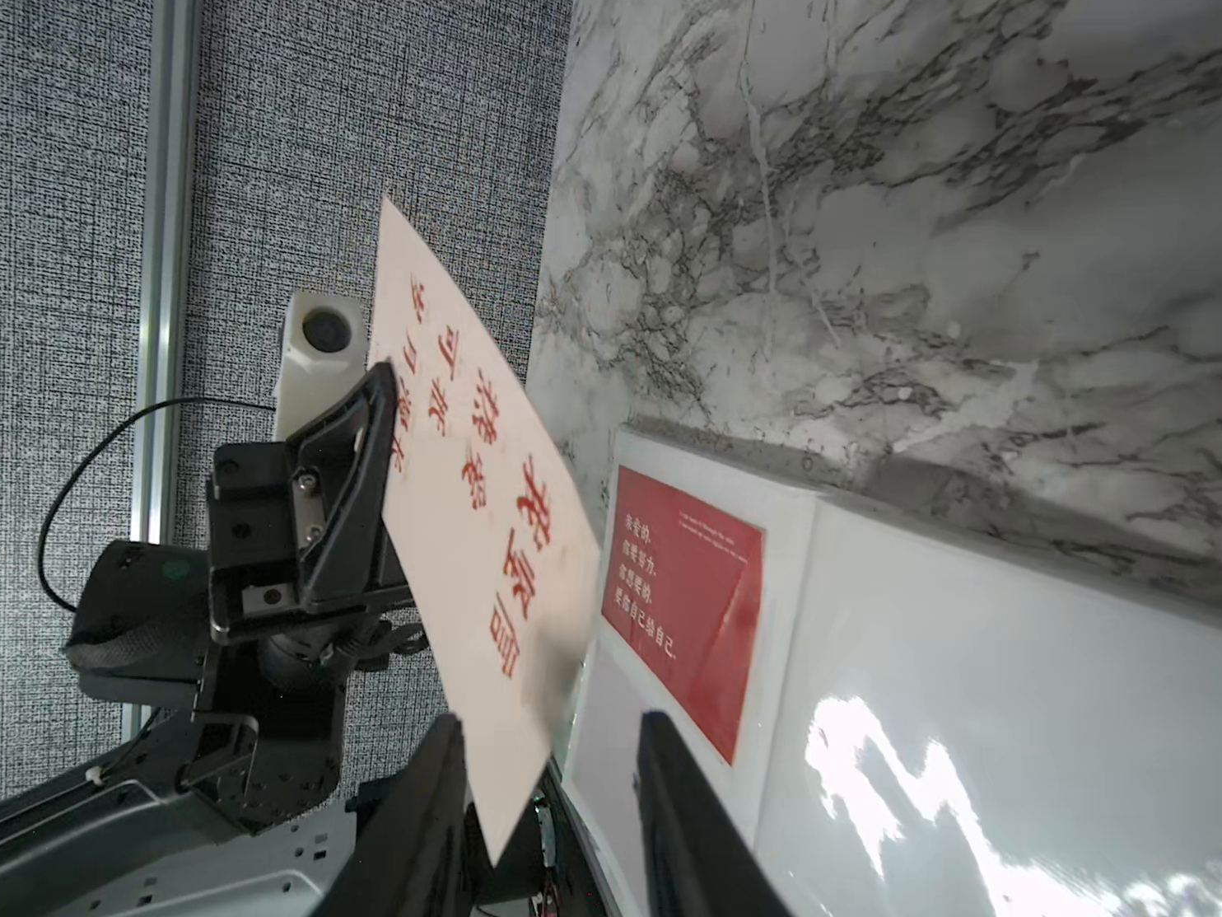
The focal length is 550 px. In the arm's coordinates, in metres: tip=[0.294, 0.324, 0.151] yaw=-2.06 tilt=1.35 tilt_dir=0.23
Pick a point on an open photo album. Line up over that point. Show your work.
Open photo album: pixel (1065, 724)
Spot straight below the gripper: (1058, 729)
Offset right in the picture ≈ 0.002 m
Offset up in the picture ≈ 0.001 m
Picture right, in the arm's axes = (cos(yaw), sin(yaw)) = (cos(-2.06), sin(-2.06)) = (-0.470, -0.883)
Picture up, in the arm's axes = (-sin(yaw), cos(yaw)) = (0.883, -0.470)
Move = offset right × picture right + offset up × picture up = 0.002 × (-0.470, -0.883) + 0.001 × (0.883, -0.470) = (0.000, -0.002) m
Goal = tip + move = (0.294, 0.324) + (0.000, -0.002) = (0.294, 0.322) m
Distance to move = √(0.000² + (-0.002)²) = 0.002 m
Lined up before moving (within 0.02 m)? 0.002 < 0.02, so yes
